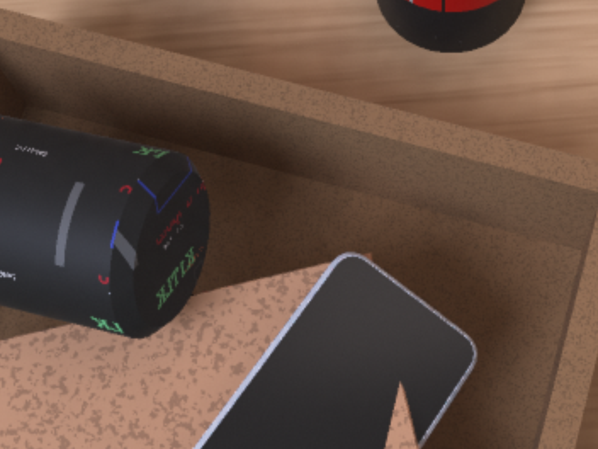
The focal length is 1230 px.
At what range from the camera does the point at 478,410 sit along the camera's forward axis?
533 millimetres

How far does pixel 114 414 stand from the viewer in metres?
0.489

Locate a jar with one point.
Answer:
(39, 218)

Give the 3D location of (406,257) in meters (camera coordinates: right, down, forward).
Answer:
(0.050, 0.015, 0.560)

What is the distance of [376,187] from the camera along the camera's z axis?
0.561 meters

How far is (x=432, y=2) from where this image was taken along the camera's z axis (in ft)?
1.820

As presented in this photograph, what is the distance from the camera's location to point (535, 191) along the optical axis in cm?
50.5

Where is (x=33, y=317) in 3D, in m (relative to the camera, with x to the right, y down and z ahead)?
(-0.119, 0.042, 0.569)

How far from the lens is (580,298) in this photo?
471 mm

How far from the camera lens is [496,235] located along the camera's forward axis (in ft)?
1.835

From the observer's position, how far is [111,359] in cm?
49.7
